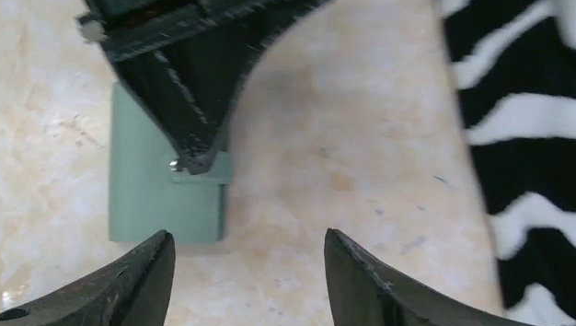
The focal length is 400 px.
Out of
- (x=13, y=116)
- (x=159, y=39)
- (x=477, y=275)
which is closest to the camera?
(x=159, y=39)

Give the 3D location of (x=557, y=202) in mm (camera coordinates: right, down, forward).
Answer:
(207, 31, 318)

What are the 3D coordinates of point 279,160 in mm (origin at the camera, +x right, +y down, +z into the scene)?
(-7, -1, 292)

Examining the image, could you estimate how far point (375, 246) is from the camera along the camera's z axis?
12.15 inches

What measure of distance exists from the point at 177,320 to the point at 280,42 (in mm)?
214

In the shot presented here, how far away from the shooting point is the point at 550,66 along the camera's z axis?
304mm

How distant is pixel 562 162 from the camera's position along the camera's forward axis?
0.31 meters

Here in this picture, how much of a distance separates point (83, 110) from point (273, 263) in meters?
0.17

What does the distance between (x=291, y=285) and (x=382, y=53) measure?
187 millimetres

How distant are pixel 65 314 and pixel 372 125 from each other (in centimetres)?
26.7

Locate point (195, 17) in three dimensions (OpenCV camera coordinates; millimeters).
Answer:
(-36, -56, 154)

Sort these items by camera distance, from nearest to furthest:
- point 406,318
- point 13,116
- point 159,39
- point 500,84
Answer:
point 406,318 → point 159,39 → point 13,116 → point 500,84

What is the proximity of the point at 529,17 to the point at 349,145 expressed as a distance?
15.4 centimetres

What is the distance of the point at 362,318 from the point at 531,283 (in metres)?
0.29

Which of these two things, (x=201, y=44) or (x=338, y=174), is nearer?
(x=201, y=44)

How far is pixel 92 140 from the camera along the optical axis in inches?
10.39

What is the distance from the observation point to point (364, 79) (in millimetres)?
307

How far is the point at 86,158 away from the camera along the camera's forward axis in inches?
10.35

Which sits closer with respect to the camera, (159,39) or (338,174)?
(159,39)

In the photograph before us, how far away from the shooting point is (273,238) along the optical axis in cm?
29.1

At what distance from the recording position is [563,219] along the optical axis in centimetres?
31.8

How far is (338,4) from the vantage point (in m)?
0.30

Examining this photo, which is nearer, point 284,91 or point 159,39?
point 159,39
